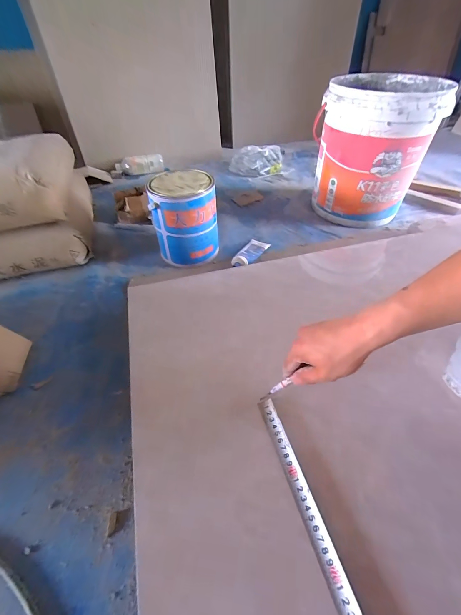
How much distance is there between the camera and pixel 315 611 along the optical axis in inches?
10.90

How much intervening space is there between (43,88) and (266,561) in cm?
166.3

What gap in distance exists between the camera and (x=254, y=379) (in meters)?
0.462

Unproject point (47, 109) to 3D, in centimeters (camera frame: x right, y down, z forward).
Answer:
(-80.6, -87.4, 123.2)

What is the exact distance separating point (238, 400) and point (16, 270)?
64.5 cm

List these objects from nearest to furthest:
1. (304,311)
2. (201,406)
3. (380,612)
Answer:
(380,612), (201,406), (304,311)

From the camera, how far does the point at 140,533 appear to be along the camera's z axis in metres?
0.312

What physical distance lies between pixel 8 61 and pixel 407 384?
5.359 feet

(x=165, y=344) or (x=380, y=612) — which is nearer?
(x=380, y=612)

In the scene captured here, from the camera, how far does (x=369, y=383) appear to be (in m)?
0.448

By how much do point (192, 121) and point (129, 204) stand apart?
606 millimetres

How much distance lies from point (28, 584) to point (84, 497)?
96mm

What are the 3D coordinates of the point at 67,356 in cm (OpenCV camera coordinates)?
(-32.8, 9.8, 56.2)

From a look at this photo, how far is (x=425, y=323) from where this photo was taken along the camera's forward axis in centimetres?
30.4

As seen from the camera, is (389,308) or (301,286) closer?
(389,308)

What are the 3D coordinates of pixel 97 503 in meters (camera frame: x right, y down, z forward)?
(-0.188, 0.278, 0.396)

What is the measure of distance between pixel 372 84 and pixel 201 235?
714 millimetres

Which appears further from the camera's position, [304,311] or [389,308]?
[304,311]

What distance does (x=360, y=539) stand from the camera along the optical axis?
1.020ft

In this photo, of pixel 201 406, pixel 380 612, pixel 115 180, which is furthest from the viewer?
pixel 115 180

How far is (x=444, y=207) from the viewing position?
924mm

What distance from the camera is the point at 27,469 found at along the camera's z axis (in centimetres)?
42.7

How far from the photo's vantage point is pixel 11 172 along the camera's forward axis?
606 mm
